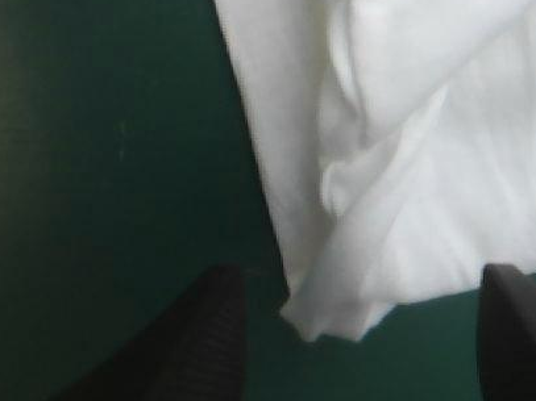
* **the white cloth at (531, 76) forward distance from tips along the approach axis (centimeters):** 7
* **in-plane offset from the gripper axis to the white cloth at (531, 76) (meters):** right by 0.04, then up by 0.03
